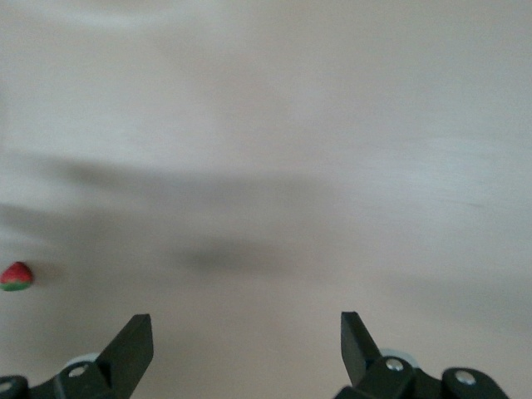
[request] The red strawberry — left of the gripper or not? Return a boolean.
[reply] True
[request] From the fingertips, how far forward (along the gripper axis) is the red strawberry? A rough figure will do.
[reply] The axial distance from the jaws to the red strawberry is 223mm.
